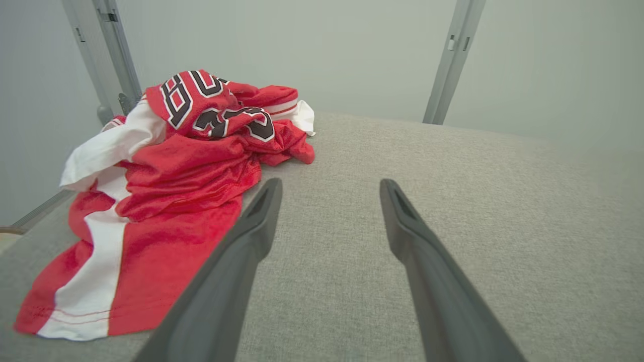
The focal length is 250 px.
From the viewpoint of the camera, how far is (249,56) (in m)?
0.628

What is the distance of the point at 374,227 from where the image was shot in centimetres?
22.8

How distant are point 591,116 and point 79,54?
130.1 cm

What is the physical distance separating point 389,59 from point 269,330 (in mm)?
599

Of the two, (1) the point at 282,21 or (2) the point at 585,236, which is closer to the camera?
(2) the point at 585,236

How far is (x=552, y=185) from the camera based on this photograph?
0.290m

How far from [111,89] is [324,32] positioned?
0.645 m

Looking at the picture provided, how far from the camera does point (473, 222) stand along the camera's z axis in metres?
0.238

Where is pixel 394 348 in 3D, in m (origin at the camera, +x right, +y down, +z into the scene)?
(0.048, 0.113, 0.159)

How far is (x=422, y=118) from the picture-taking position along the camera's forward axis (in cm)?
64.6

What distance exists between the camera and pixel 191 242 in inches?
7.87

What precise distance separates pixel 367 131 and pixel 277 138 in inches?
6.59

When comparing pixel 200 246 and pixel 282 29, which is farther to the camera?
pixel 282 29

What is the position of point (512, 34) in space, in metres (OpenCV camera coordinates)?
(0.420, -0.309, 0.516)

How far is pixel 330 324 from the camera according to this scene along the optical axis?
0.168 m

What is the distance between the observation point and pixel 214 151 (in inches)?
9.01

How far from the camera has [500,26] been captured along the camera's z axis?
51.0cm

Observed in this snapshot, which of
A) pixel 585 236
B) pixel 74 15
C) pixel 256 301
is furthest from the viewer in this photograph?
pixel 74 15

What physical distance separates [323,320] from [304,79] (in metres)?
0.587

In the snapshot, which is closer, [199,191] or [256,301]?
[256,301]

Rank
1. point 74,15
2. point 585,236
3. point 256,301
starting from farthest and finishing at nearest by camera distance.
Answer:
point 74,15 → point 585,236 → point 256,301

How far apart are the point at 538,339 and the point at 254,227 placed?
0.698 feet

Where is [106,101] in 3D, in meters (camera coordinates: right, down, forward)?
(-0.627, -0.218, 0.697)
